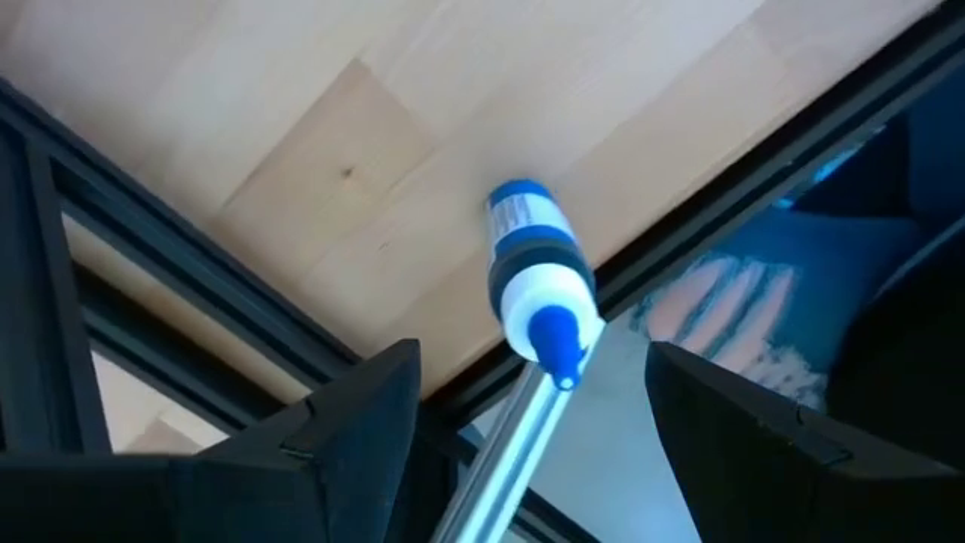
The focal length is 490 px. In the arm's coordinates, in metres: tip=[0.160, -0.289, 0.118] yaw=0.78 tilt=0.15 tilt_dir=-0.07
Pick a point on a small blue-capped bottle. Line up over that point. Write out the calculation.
Small blue-capped bottle: pixel (540, 272)
Spot straight below the gripper: (505, 274)
Error right in the image ≈ 0.009 m
Error up in the image ≈ 0.004 m
Image right, in the arm's axes = (cos(yaw), sin(yaw)) = (cos(0.78), sin(0.78)) = (0.711, 0.703)
Image up, in the arm's axes = (-sin(yaw), cos(yaw)) = (-0.703, 0.711)
Move = error right × image right + error up × image up = 0.009 × (0.711, 0.703) + 0.004 × (-0.703, 0.711) = (0.004, 0.009) m
Goal = tip + move = (0.160, -0.289) + (0.004, 0.009) = (0.164, -0.280) m
Distance to move = √(0.004² + 0.009²) = 0.010 m
Already lined up (within 0.02 m)? 0.010 < 0.02, so yes
